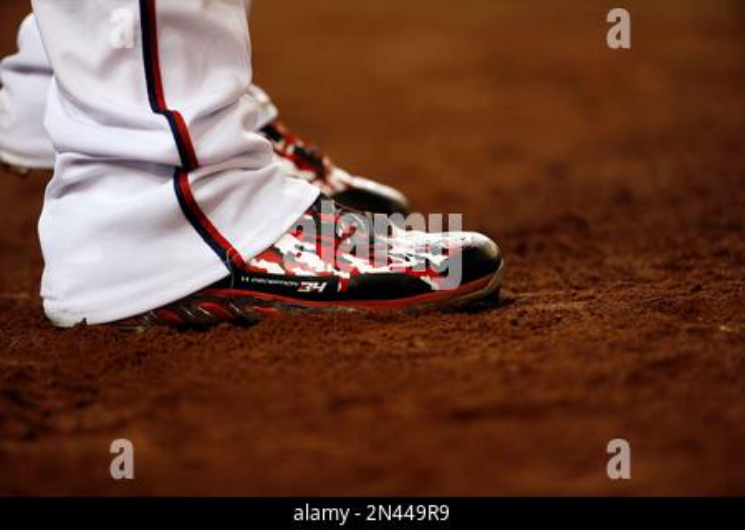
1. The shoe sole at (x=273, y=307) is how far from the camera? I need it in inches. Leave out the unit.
38.0
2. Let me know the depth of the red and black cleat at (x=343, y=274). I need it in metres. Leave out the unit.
0.968
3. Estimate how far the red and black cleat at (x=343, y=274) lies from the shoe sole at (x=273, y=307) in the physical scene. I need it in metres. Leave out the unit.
0.053
